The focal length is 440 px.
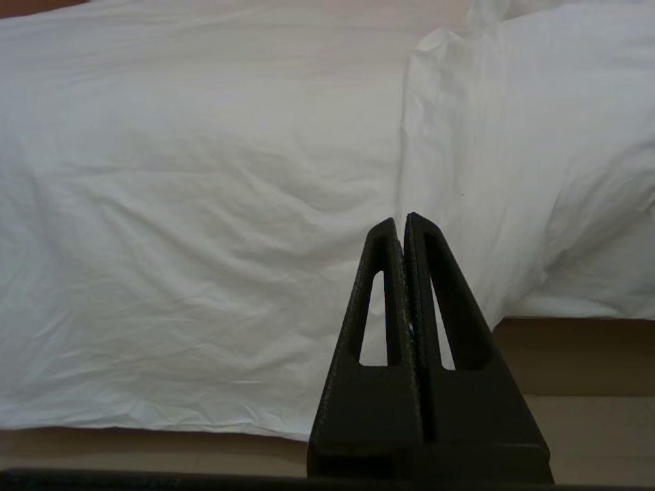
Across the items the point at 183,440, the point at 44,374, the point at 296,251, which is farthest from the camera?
the point at 183,440

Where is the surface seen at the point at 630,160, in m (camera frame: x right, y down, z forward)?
(0.329, -0.092, 0.457)

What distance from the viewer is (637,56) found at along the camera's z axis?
49.3cm

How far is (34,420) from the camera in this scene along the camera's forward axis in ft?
2.05

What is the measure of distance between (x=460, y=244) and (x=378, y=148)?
0.498ft

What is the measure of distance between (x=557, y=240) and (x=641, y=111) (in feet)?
0.55

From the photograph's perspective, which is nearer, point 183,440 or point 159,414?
point 159,414

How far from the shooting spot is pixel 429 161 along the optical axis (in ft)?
1.65

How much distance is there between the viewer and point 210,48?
741mm

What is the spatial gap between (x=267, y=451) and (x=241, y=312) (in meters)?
0.29

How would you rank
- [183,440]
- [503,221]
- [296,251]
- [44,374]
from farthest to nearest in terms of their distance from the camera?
[183,440]
[44,374]
[296,251]
[503,221]

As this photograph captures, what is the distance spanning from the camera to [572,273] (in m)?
0.58

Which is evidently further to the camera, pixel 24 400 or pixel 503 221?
pixel 24 400

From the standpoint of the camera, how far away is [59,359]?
609 millimetres

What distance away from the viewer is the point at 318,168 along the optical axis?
0.53 m

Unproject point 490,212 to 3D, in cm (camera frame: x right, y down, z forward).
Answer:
(17.6, -3.6, 46.9)

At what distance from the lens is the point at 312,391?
60.2 cm

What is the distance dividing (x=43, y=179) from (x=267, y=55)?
14.11 inches

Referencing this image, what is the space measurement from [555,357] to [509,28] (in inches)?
22.84

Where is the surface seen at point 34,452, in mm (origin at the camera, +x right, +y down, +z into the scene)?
(-502, 357, 798)

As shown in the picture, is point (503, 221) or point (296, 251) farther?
point (296, 251)

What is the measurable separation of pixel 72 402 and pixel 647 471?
3.121 feet

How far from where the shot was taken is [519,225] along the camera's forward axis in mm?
465
